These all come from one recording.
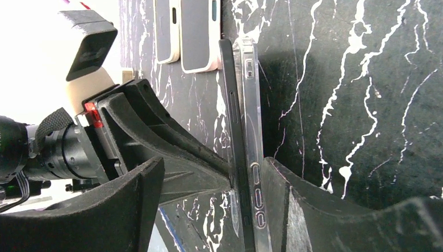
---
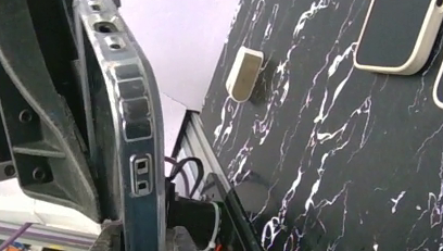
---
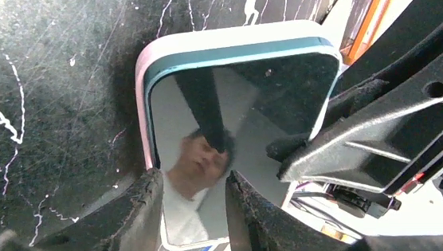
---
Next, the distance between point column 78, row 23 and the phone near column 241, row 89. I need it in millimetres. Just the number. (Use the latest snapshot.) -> 59
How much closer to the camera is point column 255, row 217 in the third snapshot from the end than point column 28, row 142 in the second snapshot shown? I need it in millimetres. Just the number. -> 66
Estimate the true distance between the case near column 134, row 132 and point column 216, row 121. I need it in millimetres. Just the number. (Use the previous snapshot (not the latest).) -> 601
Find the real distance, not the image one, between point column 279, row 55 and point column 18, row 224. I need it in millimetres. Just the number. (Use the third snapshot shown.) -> 102
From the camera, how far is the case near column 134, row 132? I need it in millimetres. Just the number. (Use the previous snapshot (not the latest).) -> 112
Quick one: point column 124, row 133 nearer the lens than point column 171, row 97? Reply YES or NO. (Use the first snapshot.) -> YES
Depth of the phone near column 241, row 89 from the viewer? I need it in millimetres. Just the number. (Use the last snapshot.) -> 126
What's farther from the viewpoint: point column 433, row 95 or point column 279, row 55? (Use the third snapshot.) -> point column 433, row 95
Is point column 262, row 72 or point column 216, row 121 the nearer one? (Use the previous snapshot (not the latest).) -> point column 262, row 72
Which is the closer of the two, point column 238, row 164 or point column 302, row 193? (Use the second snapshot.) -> point column 302, row 193
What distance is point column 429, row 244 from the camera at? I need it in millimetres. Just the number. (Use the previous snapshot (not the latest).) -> 283
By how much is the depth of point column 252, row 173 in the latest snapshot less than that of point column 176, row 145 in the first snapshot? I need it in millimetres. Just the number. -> 57
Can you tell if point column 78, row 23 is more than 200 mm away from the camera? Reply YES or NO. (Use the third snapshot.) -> NO
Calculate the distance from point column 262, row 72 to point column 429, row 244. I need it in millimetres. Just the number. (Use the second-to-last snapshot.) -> 349
